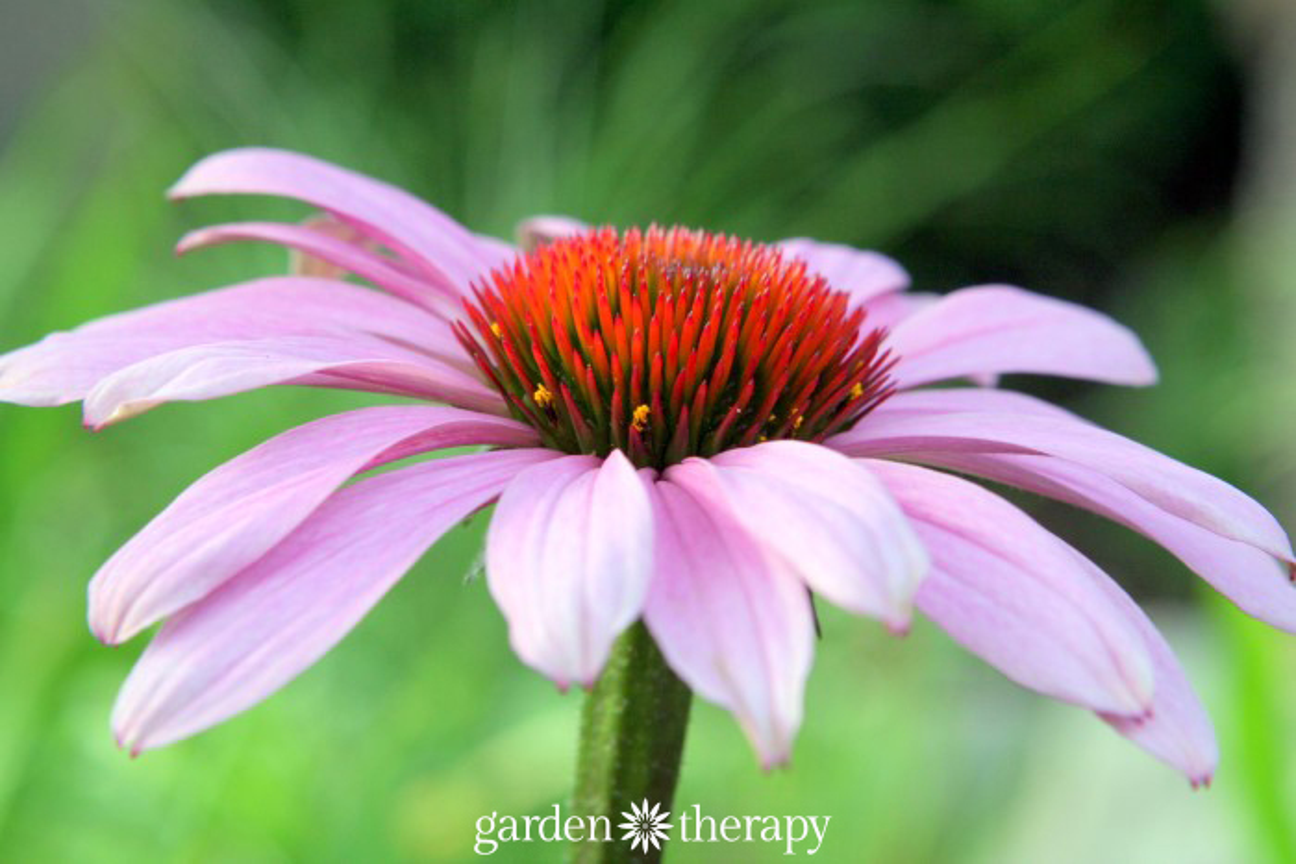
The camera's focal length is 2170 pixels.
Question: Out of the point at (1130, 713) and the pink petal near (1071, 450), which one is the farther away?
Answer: The pink petal near (1071, 450) is more distant.

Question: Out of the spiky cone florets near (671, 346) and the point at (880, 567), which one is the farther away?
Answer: The spiky cone florets near (671, 346) is more distant.

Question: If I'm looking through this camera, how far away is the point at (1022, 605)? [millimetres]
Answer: 150 millimetres, roughly.

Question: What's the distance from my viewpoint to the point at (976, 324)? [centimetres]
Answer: The point at (976, 324) sits about 21.1 centimetres away.

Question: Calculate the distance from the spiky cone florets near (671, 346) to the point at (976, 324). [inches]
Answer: It's about 1.8 inches.

